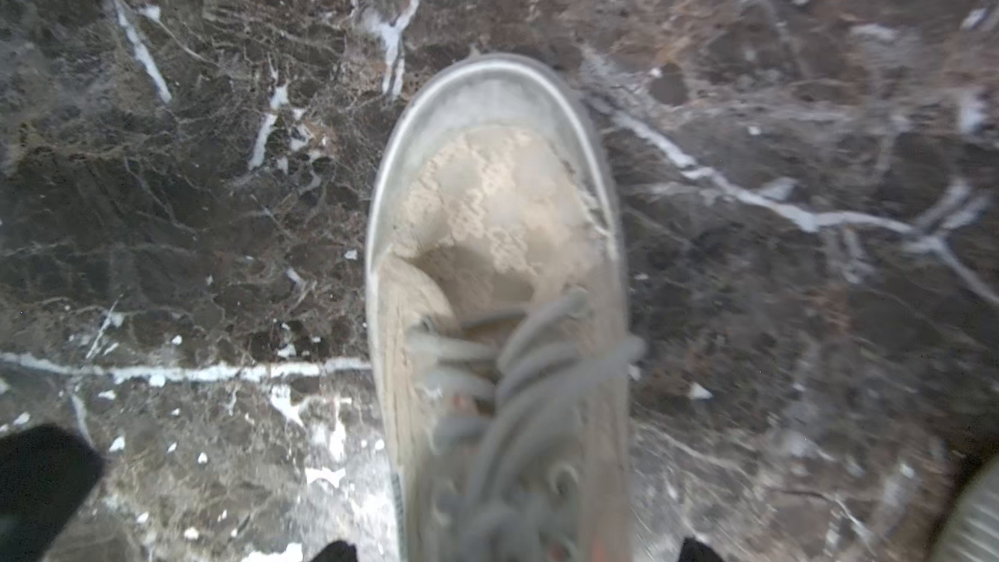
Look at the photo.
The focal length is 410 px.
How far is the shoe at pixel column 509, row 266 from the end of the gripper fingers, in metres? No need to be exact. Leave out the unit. 0.08
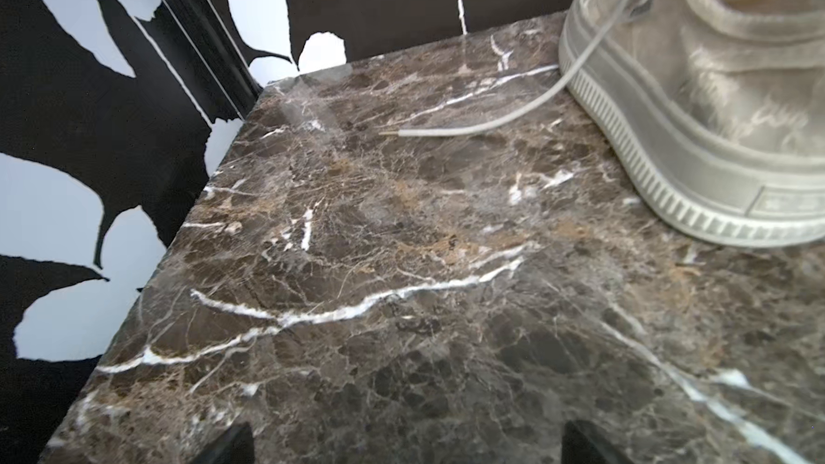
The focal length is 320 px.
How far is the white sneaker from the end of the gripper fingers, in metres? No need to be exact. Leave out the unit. 0.18
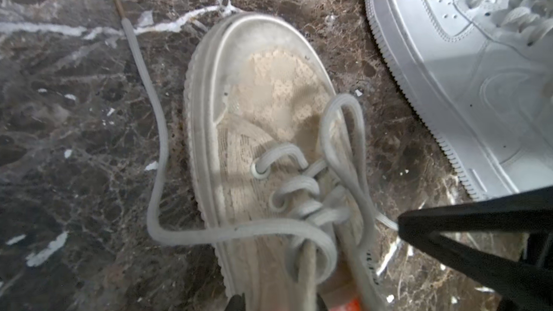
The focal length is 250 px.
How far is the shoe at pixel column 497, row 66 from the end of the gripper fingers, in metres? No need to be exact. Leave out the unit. 0.24
